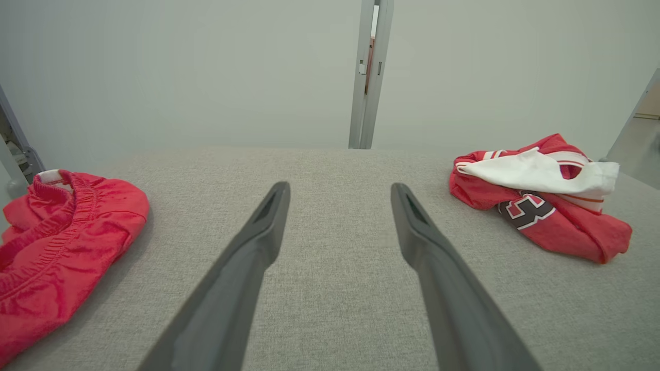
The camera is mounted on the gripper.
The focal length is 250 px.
(1) Which is at less depth: point [464, 216] or point [589, 320]? Answer in a sentence.
Solution: Comparing how far point [464, 216] and point [589, 320] are from the camera, the nearer is point [589, 320].
(2) What depth does the camera see point [84, 119] at? Answer in inches. Round it. Answer in a sentence.
Solution: Point [84, 119] is at a depth of 27 inches.
(3) Depth of point [514, 212] from the viewer? Answer in inches. Round it. Answer in a sentence.
Solution: In camera coordinates, point [514, 212] has a depth of 11 inches.
(4) Range to point [270, 73]? Answer in inches. Round it. Answer in a sentence.
Solution: From the lens, point [270, 73] is about 27 inches away.
(5) how far away is point [480, 269] from the camera in this shot
Answer in inches. Round it. Answer in a sentence.
Solution: In camera coordinates, point [480, 269] has a depth of 10 inches.
